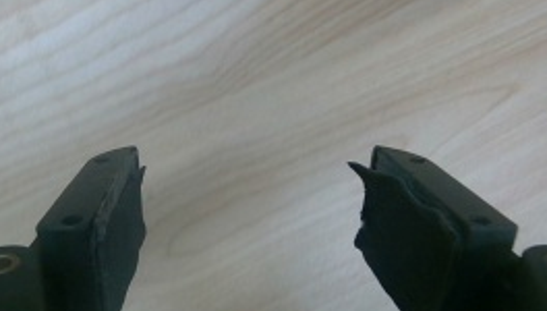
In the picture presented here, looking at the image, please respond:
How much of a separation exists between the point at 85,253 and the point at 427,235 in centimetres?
6.2

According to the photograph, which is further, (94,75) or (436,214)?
(94,75)

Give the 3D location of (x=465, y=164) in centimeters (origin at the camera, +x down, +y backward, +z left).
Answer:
(0.4, -19.1, -7.6)

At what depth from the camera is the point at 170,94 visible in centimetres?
17.7

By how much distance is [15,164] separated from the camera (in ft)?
0.546

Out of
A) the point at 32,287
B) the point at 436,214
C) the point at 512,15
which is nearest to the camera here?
the point at 32,287

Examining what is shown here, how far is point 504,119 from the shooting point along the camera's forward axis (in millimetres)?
194

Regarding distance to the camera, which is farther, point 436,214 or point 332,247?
point 332,247

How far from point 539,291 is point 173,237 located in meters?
0.130

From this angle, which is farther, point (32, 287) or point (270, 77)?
point (270, 77)

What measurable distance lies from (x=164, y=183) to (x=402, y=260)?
0.106 m

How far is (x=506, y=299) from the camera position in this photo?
0.077 meters

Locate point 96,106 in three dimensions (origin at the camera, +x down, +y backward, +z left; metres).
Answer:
(-0.019, -0.173, 0.070)

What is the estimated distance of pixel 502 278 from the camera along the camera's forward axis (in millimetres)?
80

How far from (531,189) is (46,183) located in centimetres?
19.4

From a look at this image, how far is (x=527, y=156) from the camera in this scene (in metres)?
0.194

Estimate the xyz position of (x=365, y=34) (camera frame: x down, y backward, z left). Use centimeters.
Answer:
(-4.8, -19.0, -3.6)

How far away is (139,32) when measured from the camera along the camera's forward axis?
17.7 centimetres

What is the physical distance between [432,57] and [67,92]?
146 millimetres

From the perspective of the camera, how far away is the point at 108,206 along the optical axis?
0.082 meters

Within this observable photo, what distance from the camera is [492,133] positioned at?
0.634 ft

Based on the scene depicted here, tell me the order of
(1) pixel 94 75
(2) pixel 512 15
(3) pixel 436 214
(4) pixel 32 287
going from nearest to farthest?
(4) pixel 32 287, (3) pixel 436 214, (1) pixel 94 75, (2) pixel 512 15

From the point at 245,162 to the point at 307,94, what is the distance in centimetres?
3.7
